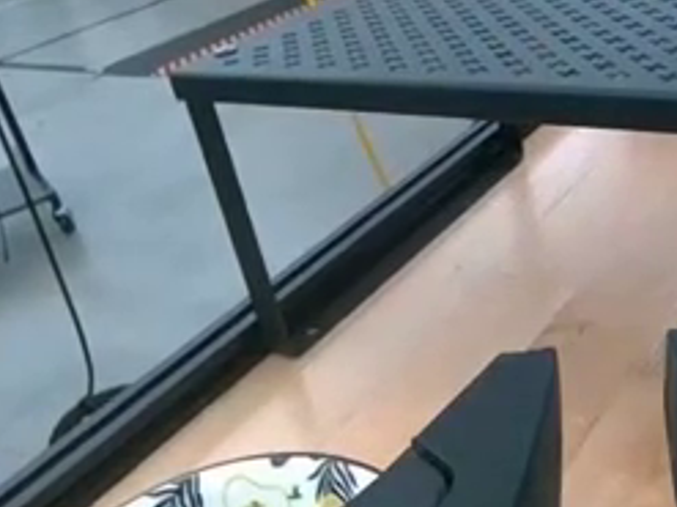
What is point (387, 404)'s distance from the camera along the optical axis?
14.33 inches

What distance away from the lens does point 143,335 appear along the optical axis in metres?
2.03

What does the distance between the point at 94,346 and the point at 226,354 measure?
1707 millimetres

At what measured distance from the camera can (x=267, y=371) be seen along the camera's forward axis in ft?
1.35

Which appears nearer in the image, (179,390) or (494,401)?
(494,401)

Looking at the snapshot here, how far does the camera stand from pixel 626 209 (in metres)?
0.45

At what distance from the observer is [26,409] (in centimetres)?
192.9

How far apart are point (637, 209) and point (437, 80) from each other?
0.21m

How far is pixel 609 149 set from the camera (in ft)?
1.69

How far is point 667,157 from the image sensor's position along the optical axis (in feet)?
1.60

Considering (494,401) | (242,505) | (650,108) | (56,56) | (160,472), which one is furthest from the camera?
(56,56)

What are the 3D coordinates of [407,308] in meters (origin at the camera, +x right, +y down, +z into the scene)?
(0.034, 0.025, 0.422)

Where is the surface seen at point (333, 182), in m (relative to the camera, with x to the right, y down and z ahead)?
(-0.004, -0.169, 2.127)

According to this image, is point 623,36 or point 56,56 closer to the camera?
point 623,36

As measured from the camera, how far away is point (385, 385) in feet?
1.23

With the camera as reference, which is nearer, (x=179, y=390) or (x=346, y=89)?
(x=346, y=89)

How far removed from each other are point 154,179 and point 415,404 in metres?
2.50

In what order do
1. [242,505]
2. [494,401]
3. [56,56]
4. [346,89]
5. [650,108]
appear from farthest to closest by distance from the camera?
[56,56]
[346,89]
[242,505]
[650,108]
[494,401]

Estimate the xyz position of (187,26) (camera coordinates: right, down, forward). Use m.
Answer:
(-0.547, -0.861, 3.471)

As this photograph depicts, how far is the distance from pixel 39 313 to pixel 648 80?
2.17 meters

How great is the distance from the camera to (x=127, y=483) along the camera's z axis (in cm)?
36.7

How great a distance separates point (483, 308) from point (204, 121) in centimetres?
14.7

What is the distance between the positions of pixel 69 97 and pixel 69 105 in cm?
7.0
